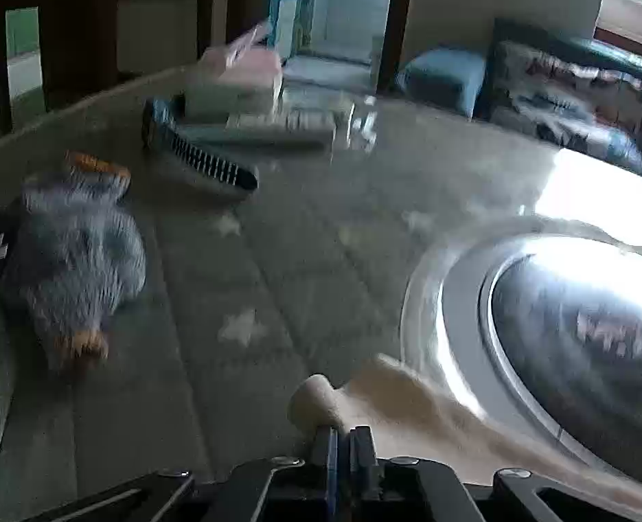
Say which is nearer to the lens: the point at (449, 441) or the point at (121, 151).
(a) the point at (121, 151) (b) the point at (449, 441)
b
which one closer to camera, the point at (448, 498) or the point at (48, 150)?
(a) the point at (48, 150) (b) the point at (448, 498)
b
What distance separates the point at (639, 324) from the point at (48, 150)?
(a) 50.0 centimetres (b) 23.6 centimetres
a
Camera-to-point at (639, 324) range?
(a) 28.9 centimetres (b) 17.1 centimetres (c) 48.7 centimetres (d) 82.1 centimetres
a
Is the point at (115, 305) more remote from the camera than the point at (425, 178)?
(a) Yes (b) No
b
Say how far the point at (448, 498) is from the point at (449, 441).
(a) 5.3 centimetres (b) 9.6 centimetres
b
